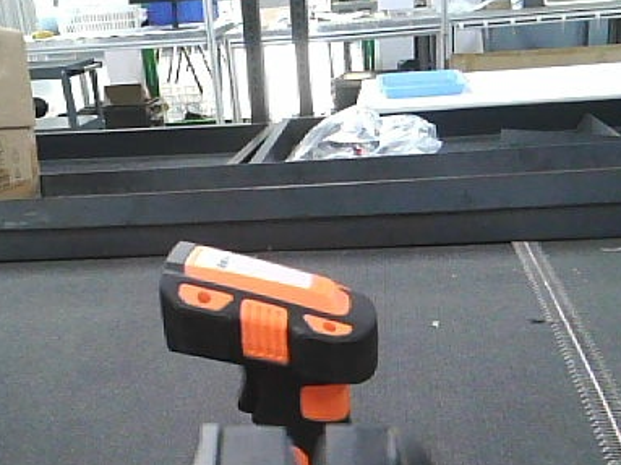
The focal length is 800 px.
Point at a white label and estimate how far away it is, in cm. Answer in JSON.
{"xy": [213, 260], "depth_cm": 37.9}
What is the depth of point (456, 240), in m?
0.919
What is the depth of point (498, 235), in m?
0.912
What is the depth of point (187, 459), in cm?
55.7
